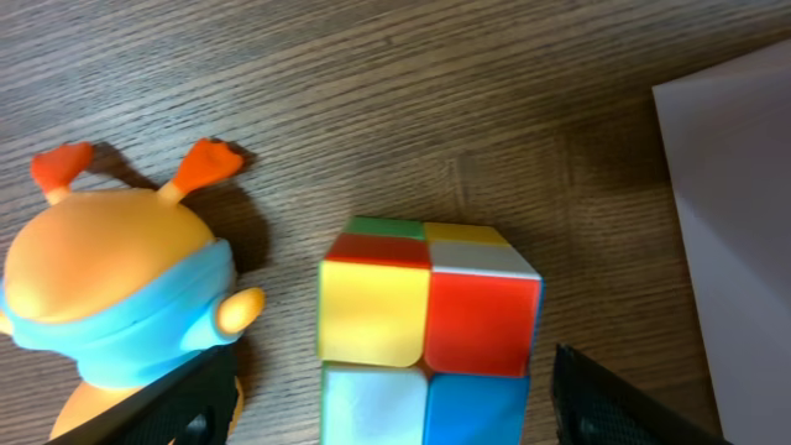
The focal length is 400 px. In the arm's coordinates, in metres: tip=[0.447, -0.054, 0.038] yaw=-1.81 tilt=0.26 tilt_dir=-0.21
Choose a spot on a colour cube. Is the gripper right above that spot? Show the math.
Colour cube: at (429, 286)
Going straight down, the gripper lands at: (392, 365)
Gap right in the picture ≈ 0.008 m
Gap up in the picture ≈ 0.021 m
Picture right, in the arm's axes = (cos(yaw), sin(yaw)) = (cos(-1.81), sin(-1.81)) = (-0.237, -0.972)
Picture up, in the arm's axes = (-sin(yaw), cos(yaw)) = (0.972, -0.237)
Move = gap right × picture right + gap up × picture up = 0.008 × (-0.237, -0.972) + 0.021 × (0.972, -0.237) = (0.019, -0.013) m
Target = tip + move = (0.447, -0.054) + (0.019, -0.013) = (0.466, -0.067) m
Length of the move = √(0.019² + (-0.013)²) = 0.023 m
Lined up (within 0.02 m)? 0.023 ≥ 0.02, so no
